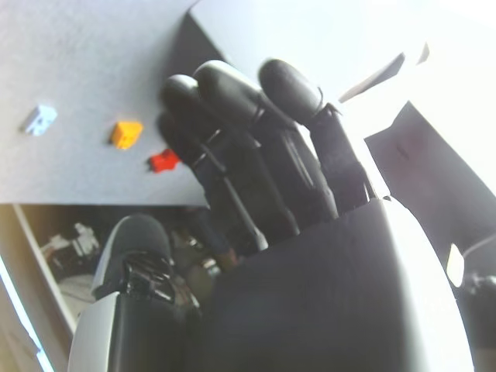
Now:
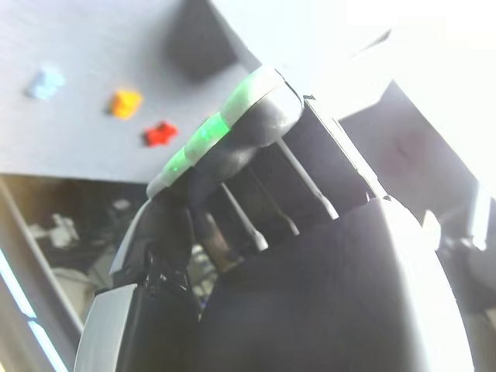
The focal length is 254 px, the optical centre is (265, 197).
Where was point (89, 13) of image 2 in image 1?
[78, 50]
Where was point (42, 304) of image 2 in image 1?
[44, 329]
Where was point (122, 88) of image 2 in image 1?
[121, 120]
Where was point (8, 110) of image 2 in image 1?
[4, 145]
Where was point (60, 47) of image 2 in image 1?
[52, 84]
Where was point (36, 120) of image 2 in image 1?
[33, 153]
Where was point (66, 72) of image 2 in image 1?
[60, 107]
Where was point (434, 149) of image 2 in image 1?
[457, 175]
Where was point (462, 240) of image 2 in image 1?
[489, 278]
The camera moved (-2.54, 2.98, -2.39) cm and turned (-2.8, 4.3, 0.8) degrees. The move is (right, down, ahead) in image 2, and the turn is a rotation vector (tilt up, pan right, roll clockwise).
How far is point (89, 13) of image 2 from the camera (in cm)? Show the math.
Same point in image 1: (78, 50)
Lens distortion: small
Without the rotation = (78, 50) rotated by (2.8, -4.3, -0.8) degrees = (38, 26)
Disparity in x = 38 − 89 = -51 px
Pixels from centre = 38 − 265 = -227 px
Depth = (focal length × move right − pixels from centre × move ahead) / disparity = (254 × (-2.54) − (-227) × (-2.39)) / (-51) = (-645.16 − 542.53) / (-51) = -1187.69 / (-51) = 23.3 cm
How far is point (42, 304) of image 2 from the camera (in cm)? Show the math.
Same point in image 1: (44, 329)
Lens distortion: small
Without the rotation = (44, 329) rotated by (2.8, -4.3, -0.8) degrees = (16, 326)
Disparity in x = 16 − 42 = -26 px
Pixels from centre = 16 − 265 = -249 px
Depth = (focal length × move right − pixels from centre × move ahead) / disparity = (254 × (-2.54) − (-249) × (-2.39)) / (-26) = (-645.16 − 595.11) / (-26) = -1240.27 / (-26) = 47.7 cm
